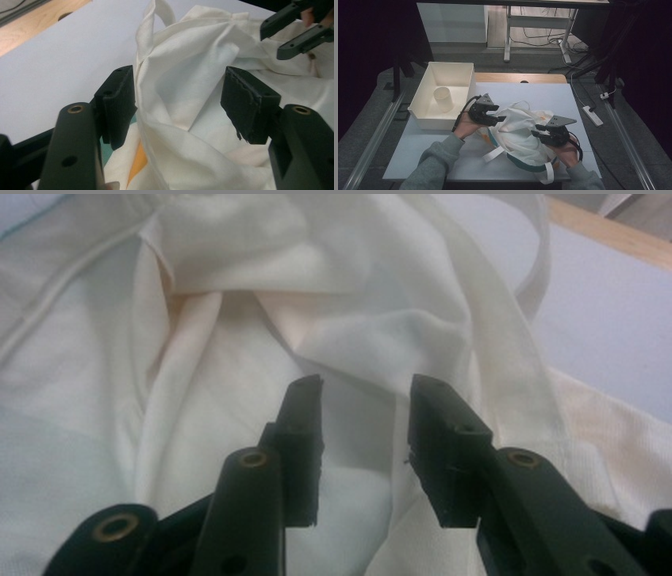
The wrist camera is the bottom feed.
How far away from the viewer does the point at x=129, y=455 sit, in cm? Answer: approximately 17.4 centimeters
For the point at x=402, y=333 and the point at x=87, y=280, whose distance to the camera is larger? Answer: the point at x=87, y=280
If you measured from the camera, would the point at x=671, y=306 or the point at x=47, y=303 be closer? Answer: the point at x=47, y=303
